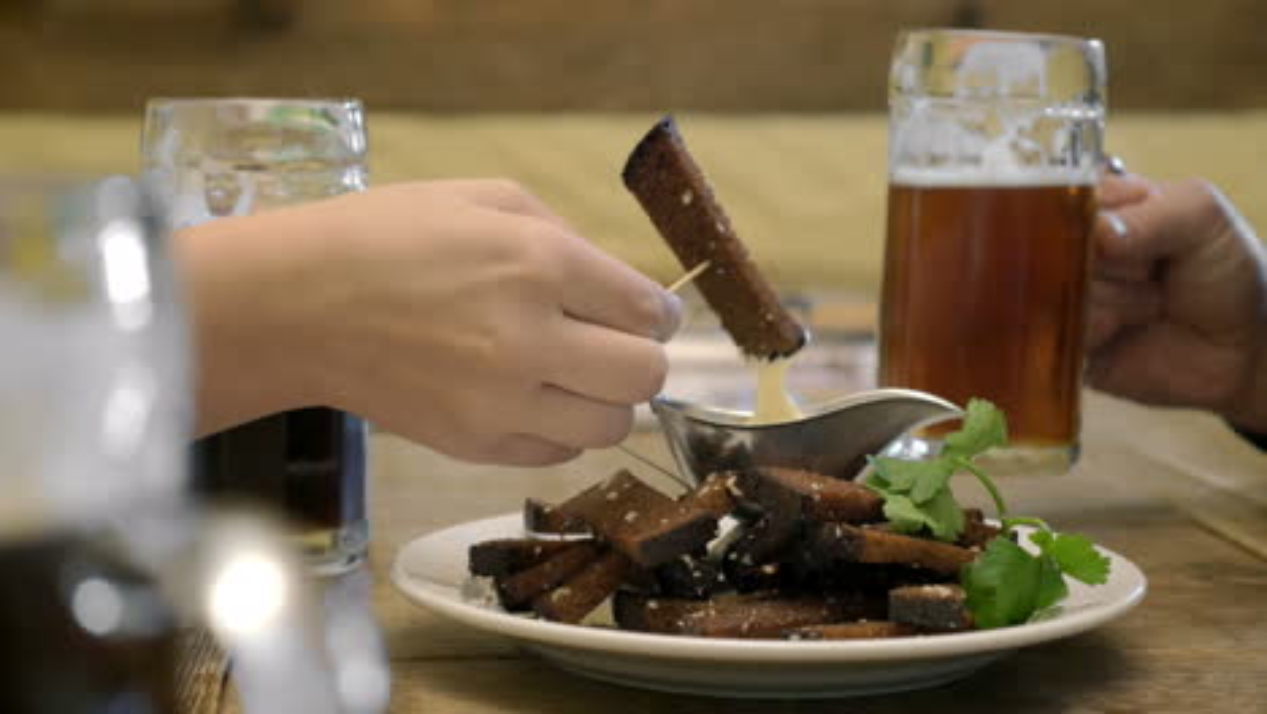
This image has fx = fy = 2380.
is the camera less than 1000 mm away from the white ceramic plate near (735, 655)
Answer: Yes.
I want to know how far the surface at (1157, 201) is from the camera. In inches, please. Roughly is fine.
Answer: I'd say 47 in.
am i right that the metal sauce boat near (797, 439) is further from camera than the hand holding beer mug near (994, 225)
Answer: No.
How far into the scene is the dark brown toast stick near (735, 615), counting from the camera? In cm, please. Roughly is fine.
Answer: It's roughly 78 cm from the lens.
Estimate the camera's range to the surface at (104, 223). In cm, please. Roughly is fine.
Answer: It's about 50 cm away.
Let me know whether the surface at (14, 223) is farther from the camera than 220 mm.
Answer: Yes.
